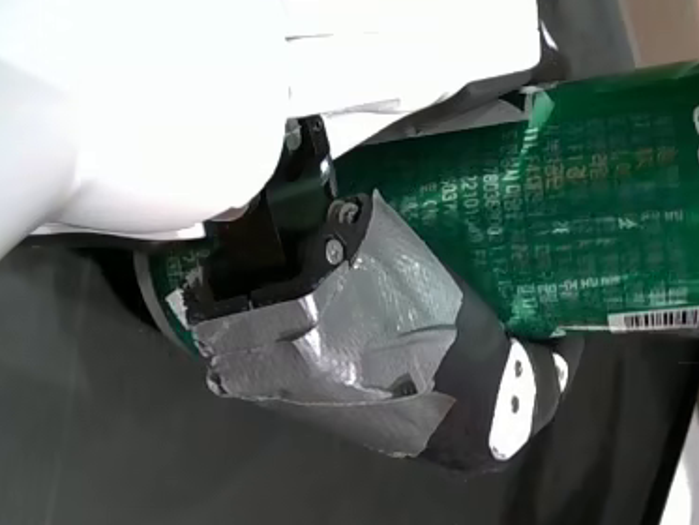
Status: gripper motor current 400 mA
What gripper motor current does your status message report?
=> 400 mA
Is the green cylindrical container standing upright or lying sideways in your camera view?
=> Lying sideways
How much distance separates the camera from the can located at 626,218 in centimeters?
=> That's 16.4 cm.
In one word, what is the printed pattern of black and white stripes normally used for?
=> Scanning
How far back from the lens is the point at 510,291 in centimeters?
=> I'd say 17.7 cm.
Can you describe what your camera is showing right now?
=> A black gripper finger wrapped in silver tape is up against a shiny green cylindrical container with printed text, above a dark surface.
